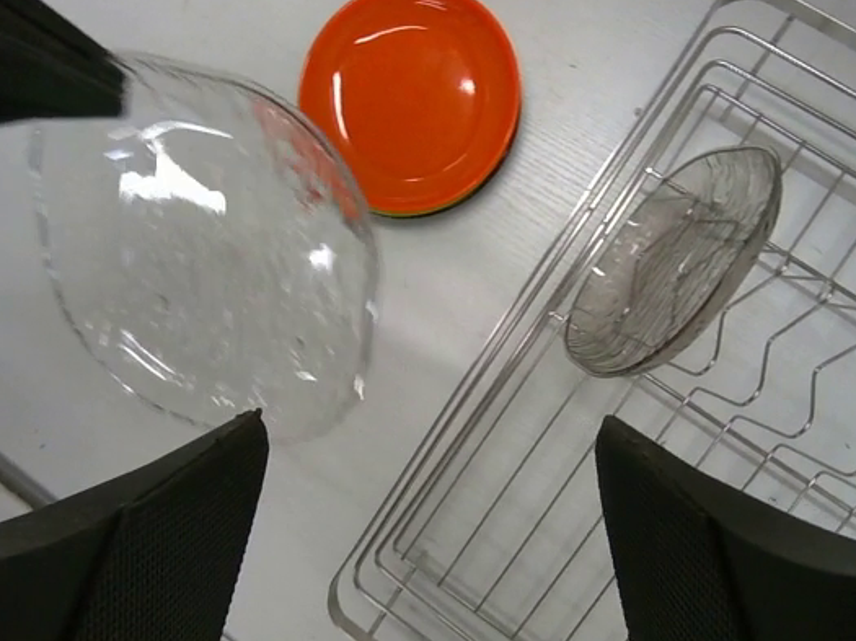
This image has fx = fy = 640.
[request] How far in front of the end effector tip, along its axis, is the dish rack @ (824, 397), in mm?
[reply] Still 158 mm.
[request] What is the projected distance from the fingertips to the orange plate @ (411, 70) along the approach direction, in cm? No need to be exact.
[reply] Estimated 34 cm.
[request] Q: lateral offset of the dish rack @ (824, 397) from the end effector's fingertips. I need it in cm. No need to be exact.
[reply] Close to 24 cm right.
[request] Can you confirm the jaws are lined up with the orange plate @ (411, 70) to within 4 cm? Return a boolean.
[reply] false
